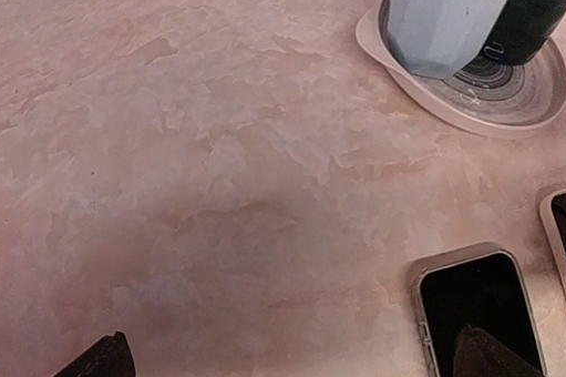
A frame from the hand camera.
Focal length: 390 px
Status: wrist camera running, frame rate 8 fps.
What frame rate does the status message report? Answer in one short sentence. The reported frame rate is 8 fps.
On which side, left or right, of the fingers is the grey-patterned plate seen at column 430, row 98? right
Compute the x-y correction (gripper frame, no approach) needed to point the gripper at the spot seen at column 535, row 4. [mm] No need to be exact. right: 182, then up: 92
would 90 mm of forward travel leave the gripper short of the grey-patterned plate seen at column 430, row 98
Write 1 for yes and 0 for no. 1
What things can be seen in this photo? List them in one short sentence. There are two phone-like devices, a round tray holding a pale faceted object and a black object, and dark gripper tips on a pinkish surface.
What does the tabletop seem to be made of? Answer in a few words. Marble or a marble-like material
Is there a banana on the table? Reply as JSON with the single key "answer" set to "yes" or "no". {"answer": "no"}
